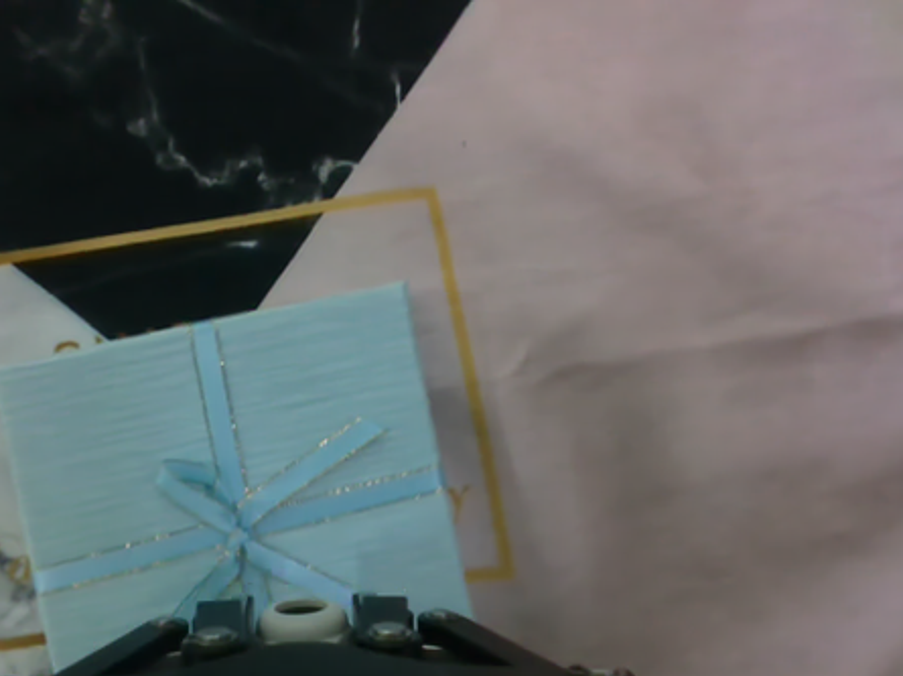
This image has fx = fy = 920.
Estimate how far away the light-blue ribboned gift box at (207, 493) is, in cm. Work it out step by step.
True span ≈ 15.5 cm
Edges: (25, 530), (437, 447)
Apparent span = √((437 − 25)² + (530 − 447)²) = 420 px
Depth = focal length × true span ÷ apparent span = 920 × 15.5 ÷ 420 = 34.0 cm
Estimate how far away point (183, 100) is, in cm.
39.5
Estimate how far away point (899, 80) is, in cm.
41.4
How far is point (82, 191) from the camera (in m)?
0.393
